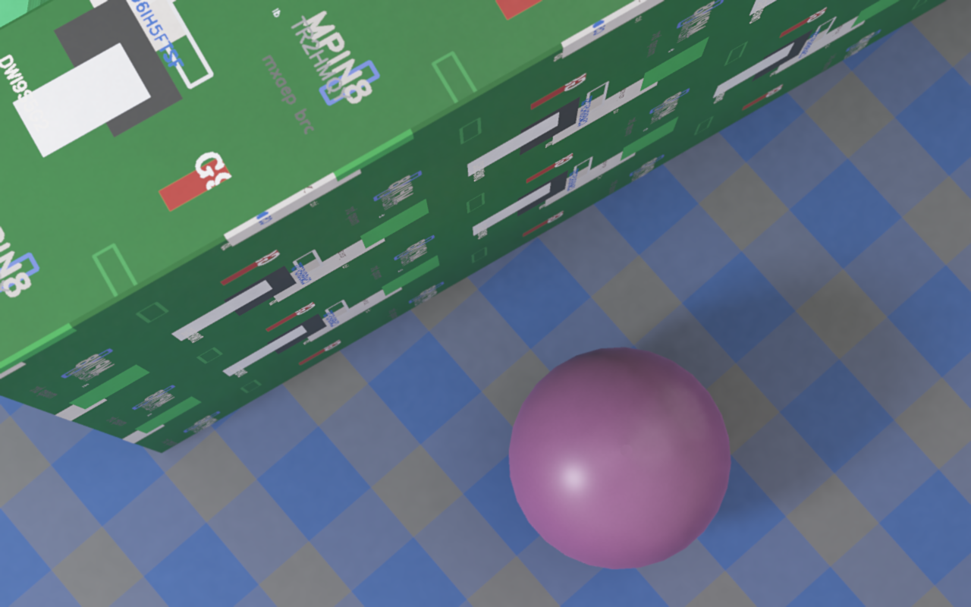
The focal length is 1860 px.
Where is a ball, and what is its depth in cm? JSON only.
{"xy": [619, 457], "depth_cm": 44.9}
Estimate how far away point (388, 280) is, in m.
0.45
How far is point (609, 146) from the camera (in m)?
0.45
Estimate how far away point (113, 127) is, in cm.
33.0
